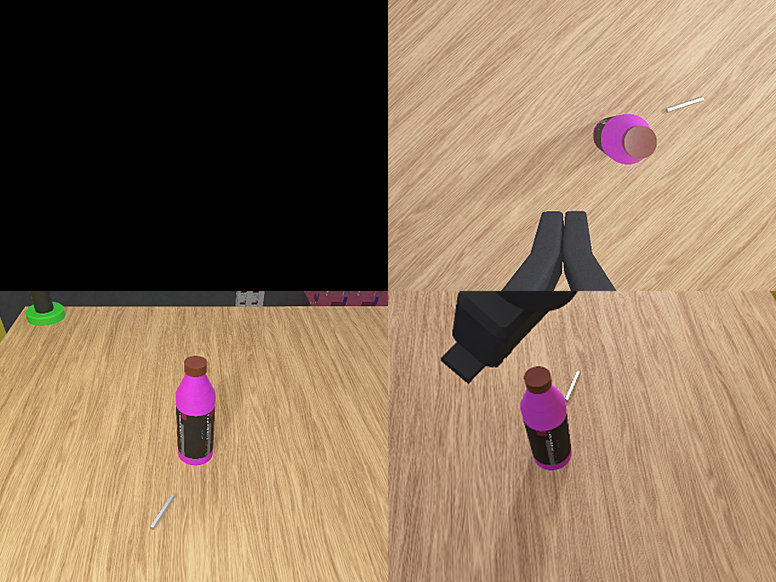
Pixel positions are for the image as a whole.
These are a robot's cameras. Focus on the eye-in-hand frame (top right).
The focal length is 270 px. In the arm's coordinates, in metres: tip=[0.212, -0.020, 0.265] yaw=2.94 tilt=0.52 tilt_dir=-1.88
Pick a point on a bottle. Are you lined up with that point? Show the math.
Bottle: at (631, 138)
Going straight down, the gripper lands at: (566, 155)
Error right in the image ≈ 0.060 m
Error up in the image ≈ 0.033 m
Image right, in the arm's axes = (cos(yaw), sin(yaw)) = (cos(2.94), sin(2.94)) = (-0.980, 0.200)
Image up, in the arm's axes = (-sin(yaw), cos(yaw)) = (-0.200, -0.980)
Move = error right * image right + error up * image up = 0.060 * (-0.980, 0.200) + 0.033 * (-0.200, -0.980) = (-0.065, -0.020) m
Goal = tip + move = (0.212, -0.020) + (-0.065, -0.020) = (0.147, -0.040) m
Distance to move = sqrt((-0.065)^2 + (-0.020)^2) = 0.068 m
Lined up (within 0.02 m)? 0.068 >= 0.02, so no
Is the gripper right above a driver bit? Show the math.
Driver bit: at (684, 104)
Going straight down, the gripper lands at: (566, 155)
Error right in the image ≈ 0.181 m
Error up in the image ≈ 0.075 m
Image right, in the arm's axes = (cos(yaw), sin(yaw)) = (cos(2.94), sin(2.94)) = (-0.980, 0.200)
Image up, in the arm's axes = (-sin(yaw), cos(yaw)) = (-0.200, -0.980)
Move = error right * image right + error up * image up = 0.181 * (-0.980, 0.200) + 0.075 * (-0.200, -0.980) = (-0.192, -0.037) m
Goal = tip + move = (0.212, -0.020) + (-0.192, -0.037) = (0.020, -0.057) m
Distance to move = sqrt((-0.192)^2 + (-0.037)^2) = 0.196 m
Lined up (within 0.02 m)? 0.196 >= 0.02, so no
